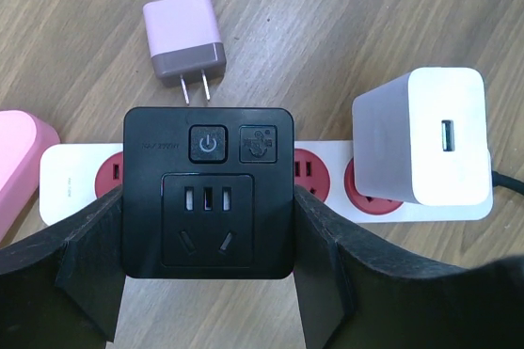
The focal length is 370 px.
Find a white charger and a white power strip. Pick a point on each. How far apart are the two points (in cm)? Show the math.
White charger: at (425, 145), depth ≈ 14.1 cm
White power strip: at (71, 187), depth ≈ 19.1 cm
Offset in the image plane ≈ 15.9 cm
Depth offset = 19.1 − 14.1 = 5.0 cm
Straight-line distance = √(offset in the image plane² + depth offset²) = √(15.9² + 5.0²) = 16.7 cm
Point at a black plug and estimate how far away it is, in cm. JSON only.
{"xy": [208, 197], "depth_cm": 12.6}
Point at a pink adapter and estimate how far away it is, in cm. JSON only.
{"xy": [184, 37], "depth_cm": 20.4}
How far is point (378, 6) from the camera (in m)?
0.236
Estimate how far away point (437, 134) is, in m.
0.141
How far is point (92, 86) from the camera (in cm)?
22.7
